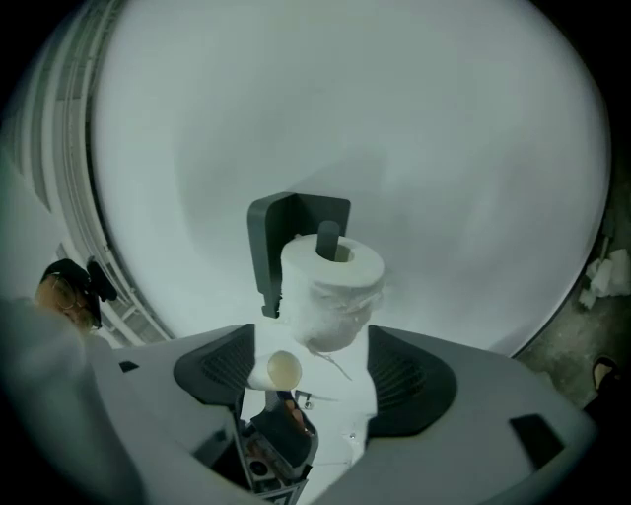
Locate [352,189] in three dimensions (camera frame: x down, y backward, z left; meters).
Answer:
(-0.081, -0.184, -0.049)

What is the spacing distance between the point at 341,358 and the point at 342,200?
17.21 inches

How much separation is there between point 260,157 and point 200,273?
1.150 ft

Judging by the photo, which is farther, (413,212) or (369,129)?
(413,212)

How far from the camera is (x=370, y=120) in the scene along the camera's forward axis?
13.8 cm

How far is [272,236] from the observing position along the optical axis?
0.493ft

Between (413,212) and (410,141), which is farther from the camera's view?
(413,212)

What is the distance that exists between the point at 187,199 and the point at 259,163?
0.196 meters

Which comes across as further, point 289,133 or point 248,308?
point 248,308

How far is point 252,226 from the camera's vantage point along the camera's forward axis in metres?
0.133

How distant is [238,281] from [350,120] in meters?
0.366

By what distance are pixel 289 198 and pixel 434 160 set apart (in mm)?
191

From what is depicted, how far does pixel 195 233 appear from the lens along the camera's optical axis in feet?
0.931

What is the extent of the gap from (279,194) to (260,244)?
0.247 feet

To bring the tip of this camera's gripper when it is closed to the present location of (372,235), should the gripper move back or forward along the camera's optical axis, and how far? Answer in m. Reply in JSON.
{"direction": "forward", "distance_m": 0.098}

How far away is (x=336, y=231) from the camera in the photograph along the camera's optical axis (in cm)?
13.5

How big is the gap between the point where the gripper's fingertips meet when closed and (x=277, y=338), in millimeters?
393

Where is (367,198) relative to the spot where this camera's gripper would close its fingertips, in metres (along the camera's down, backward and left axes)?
(-0.123, -0.078, -0.076)

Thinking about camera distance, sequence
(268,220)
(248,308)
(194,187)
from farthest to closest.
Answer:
1. (248,308)
2. (194,187)
3. (268,220)

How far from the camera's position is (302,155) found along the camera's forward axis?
0.576 feet

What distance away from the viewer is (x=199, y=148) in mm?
192

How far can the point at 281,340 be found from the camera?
1.362 ft

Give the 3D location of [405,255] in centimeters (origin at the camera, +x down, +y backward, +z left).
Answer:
(0.7, -20.6, -13.8)

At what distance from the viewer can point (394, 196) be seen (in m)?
0.174

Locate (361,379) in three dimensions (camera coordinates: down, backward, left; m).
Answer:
(0.489, -0.451, -0.177)

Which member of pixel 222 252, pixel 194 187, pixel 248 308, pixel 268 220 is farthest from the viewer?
pixel 248 308

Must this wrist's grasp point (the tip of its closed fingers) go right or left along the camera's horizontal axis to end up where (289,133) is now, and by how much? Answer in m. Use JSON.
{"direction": "left", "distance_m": 0.027}
